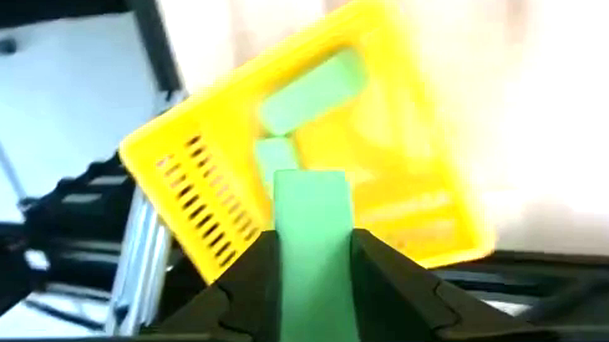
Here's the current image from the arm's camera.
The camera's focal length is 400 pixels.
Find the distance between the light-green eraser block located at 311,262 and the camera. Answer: approx. 96 mm
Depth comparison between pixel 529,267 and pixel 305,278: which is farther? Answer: pixel 529,267
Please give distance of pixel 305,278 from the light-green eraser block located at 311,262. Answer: approx. 4 mm
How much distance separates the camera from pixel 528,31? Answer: approx. 173 mm
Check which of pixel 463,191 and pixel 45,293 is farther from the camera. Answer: pixel 45,293
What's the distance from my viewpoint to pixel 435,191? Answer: approx. 214 mm
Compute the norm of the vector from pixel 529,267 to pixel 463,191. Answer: approx. 84 mm
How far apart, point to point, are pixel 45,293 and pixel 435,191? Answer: approx. 369 mm
